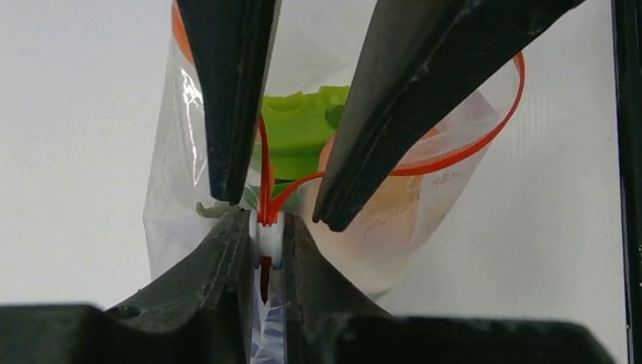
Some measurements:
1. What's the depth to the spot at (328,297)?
Around 8.2 centimeters
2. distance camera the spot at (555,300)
Around 34.7 centimeters
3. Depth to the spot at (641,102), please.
Around 38.8 centimeters
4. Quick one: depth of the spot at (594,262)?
Around 35.3 centimeters
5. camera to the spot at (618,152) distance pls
Around 38.3 centimeters
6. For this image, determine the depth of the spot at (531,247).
Around 36.1 centimeters
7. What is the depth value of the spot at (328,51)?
Around 44.5 centimeters
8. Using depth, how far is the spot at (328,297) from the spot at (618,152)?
Around 37.9 centimeters
